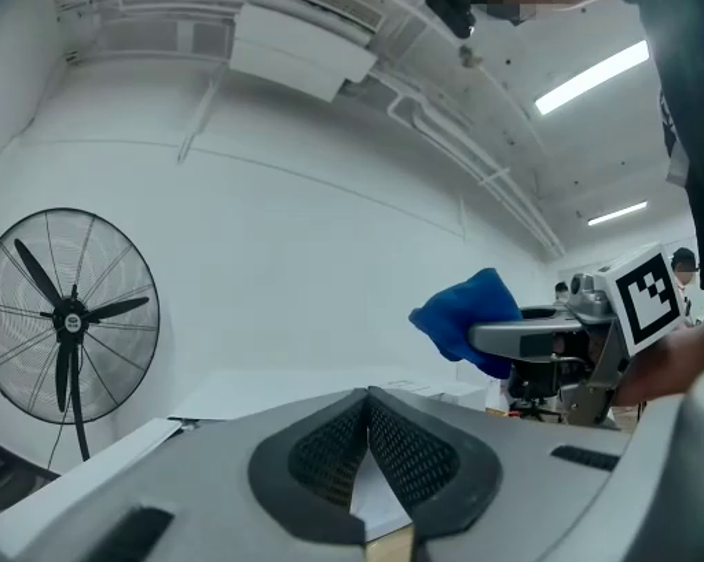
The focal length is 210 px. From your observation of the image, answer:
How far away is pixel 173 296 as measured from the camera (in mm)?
847

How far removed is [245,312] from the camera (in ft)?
3.271

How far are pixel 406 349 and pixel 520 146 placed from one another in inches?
127.84

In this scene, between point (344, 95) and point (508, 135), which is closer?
point (344, 95)

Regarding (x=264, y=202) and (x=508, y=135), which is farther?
(x=508, y=135)

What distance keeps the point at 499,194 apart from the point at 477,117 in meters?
0.990

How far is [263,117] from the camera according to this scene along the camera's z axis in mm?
1270

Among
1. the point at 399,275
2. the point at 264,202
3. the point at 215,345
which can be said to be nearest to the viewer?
the point at 215,345

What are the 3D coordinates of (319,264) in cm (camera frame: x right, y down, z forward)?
(-19.5, -10.0, 124.1)

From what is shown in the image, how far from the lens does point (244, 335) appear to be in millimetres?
970

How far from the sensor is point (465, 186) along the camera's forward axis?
231.7cm

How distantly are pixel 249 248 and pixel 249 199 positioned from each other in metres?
0.306

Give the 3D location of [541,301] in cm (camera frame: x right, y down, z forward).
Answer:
(339.0, 35.5, 292.9)

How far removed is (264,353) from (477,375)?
157.6cm

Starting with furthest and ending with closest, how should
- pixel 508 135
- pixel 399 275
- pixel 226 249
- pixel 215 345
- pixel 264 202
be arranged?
pixel 508 135 > pixel 399 275 > pixel 264 202 > pixel 226 249 > pixel 215 345

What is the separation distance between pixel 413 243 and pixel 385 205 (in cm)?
38.4

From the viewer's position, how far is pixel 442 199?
6.537 ft

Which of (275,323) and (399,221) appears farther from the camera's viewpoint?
(399,221)

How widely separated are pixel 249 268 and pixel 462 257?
1.892 metres

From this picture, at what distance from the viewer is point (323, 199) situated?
1353 mm

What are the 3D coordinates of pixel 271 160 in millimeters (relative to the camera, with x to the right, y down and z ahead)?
(-539, -810, 1237)

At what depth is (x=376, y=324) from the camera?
1.329 metres

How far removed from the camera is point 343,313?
124.1 centimetres
